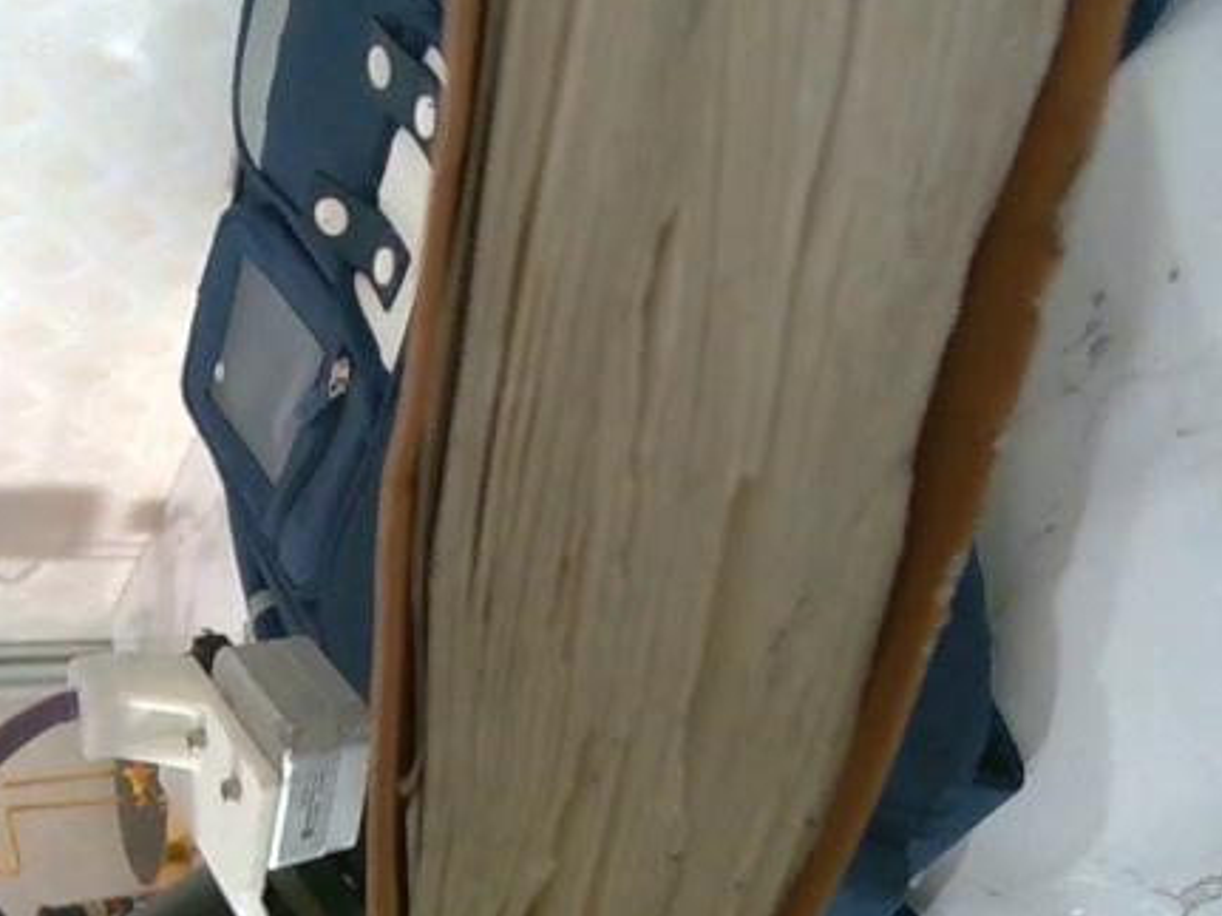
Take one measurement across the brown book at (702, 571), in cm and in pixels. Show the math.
Actual size ~ 2.8 cm
Endpoints: (383, 531), (940, 601)
Size in pixels = sqrt((940 - 383)**2 + (601 - 531)**2) = 561 px
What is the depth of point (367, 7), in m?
0.39
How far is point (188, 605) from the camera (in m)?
0.79
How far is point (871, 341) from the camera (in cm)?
5.2
